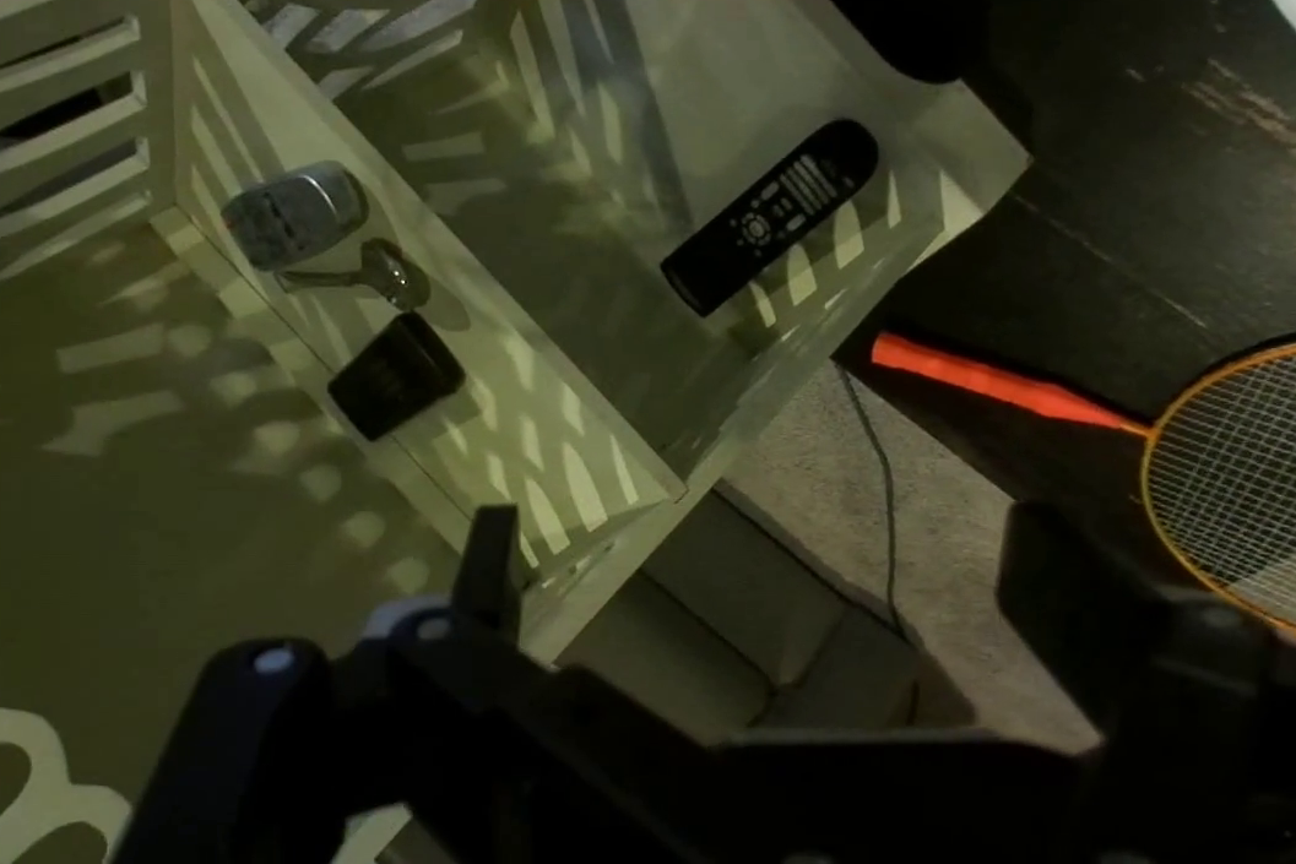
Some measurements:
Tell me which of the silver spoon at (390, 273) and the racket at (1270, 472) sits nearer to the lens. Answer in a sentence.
In the comparison between the silver spoon at (390, 273) and the racket at (1270, 472), the closer to the camera is the silver spoon.
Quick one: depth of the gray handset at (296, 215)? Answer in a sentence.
The camera is separated from the gray handset at (296, 215) by 47.6 centimeters.
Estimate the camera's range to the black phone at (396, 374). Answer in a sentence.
Seen from the camera, the black phone at (396, 374) lies at a depth of 52.8 centimeters.
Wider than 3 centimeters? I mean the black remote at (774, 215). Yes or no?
Yes
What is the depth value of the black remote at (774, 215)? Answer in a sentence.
From the viewpoint of this photo, the black remote at (774, 215) is 67.5 centimeters away.
